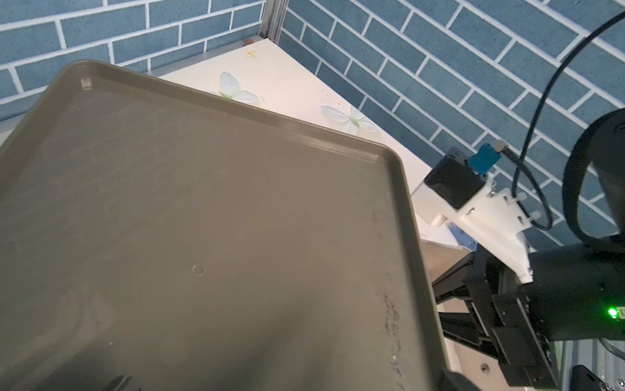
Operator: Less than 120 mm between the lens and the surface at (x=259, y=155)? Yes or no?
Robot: no
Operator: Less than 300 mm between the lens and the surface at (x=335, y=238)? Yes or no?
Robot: yes
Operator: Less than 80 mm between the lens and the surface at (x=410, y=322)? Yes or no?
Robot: no
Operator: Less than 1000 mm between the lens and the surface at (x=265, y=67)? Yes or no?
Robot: yes
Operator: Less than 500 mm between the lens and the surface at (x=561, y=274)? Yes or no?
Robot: yes
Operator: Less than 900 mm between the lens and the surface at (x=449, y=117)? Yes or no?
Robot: yes
